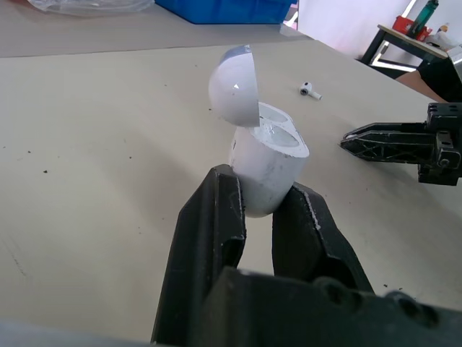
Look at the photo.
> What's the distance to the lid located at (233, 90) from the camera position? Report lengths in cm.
Around 7.0 centimeters.
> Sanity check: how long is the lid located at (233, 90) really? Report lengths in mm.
around 19 millimeters
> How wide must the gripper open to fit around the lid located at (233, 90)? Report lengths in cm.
It measures about 1.3 centimeters.
